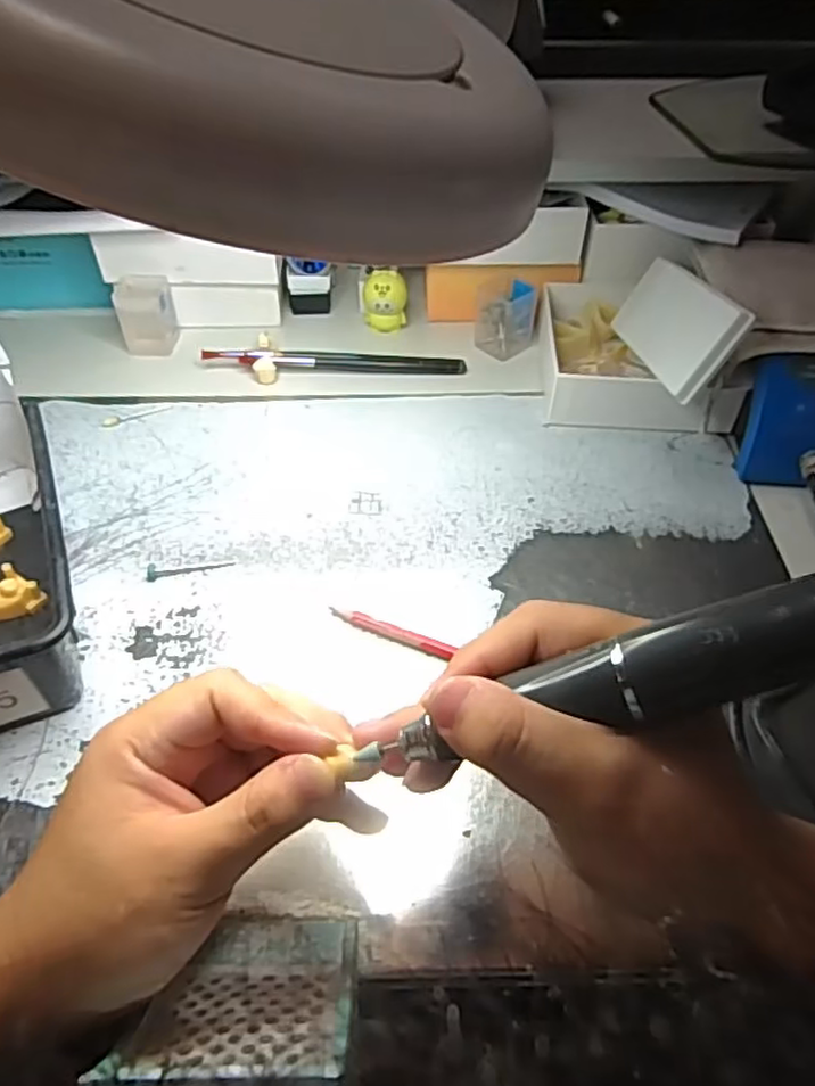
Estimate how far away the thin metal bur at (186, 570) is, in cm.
43.2
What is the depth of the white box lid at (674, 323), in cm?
49.1
